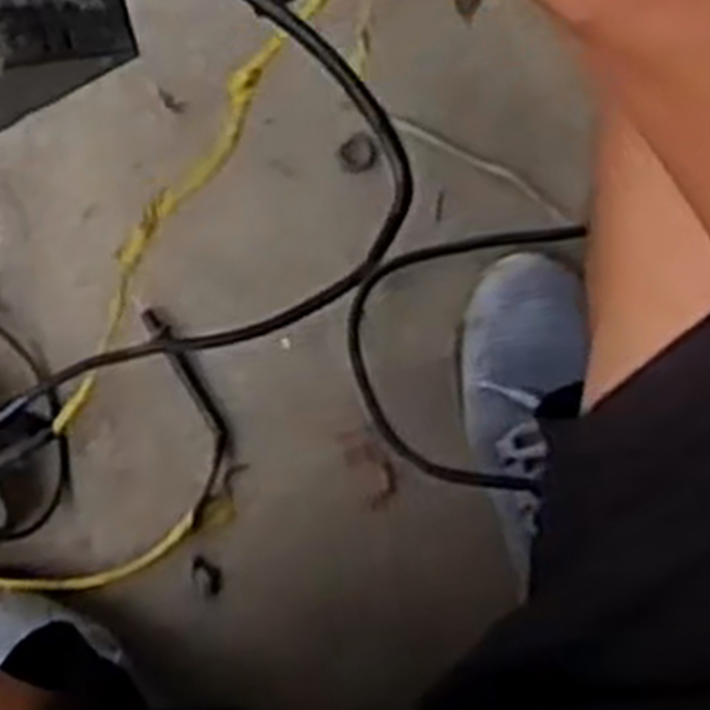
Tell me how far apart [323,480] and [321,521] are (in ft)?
0.071

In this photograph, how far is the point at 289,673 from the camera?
735 millimetres

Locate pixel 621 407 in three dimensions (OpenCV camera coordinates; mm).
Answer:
(86, 17, 460)

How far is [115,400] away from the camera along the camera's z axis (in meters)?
0.743

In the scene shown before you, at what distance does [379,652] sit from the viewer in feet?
2.415

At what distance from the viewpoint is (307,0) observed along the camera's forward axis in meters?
0.445

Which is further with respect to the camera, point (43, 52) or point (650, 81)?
point (43, 52)

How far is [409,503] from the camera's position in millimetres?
737

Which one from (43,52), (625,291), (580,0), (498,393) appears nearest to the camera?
(580,0)

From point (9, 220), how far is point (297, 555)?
0.797 feet

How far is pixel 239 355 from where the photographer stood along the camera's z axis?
29.38 inches

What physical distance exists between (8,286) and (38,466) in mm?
101

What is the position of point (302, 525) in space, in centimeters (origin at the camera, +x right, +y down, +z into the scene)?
(-2.8, 9.0, 74.1)

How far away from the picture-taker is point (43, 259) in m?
0.753

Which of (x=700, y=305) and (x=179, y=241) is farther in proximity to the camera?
(x=179, y=241)

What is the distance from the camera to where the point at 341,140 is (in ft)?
2.442

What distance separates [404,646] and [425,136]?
277 millimetres

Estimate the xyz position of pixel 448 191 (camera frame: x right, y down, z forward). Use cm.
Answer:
(5.1, -8.9, 75.8)

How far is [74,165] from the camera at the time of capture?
0.747 m

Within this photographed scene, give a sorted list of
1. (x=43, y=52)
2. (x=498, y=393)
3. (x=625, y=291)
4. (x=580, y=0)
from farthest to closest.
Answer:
1. (x=498, y=393)
2. (x=625, y=291)
3. (x=43, y=52)
4. (x=580, y=0)

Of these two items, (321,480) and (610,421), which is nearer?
(610,421)

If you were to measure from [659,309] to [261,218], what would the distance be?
1.082ft

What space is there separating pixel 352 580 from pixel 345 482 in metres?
0.051
